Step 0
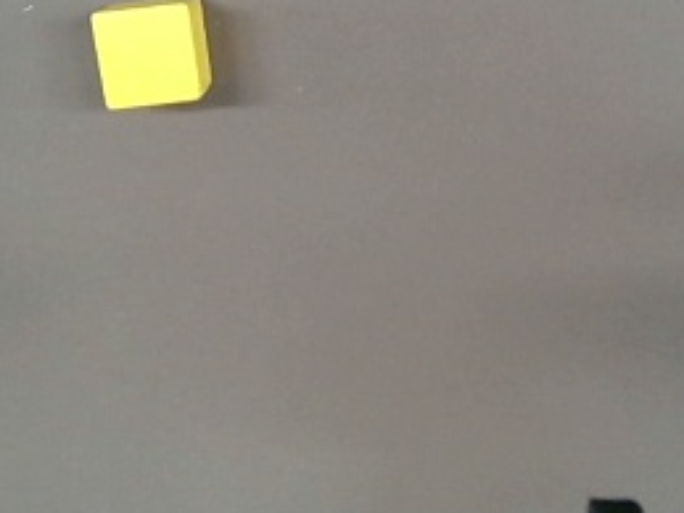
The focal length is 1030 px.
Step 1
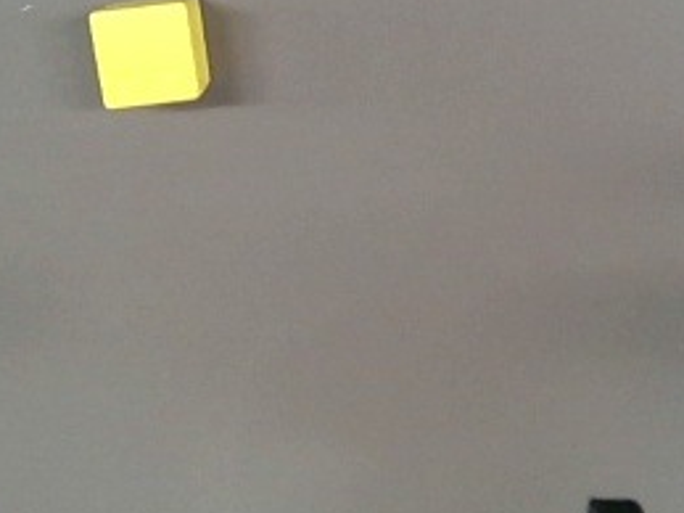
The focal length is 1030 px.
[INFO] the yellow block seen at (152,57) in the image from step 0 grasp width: 5.7 centimeters
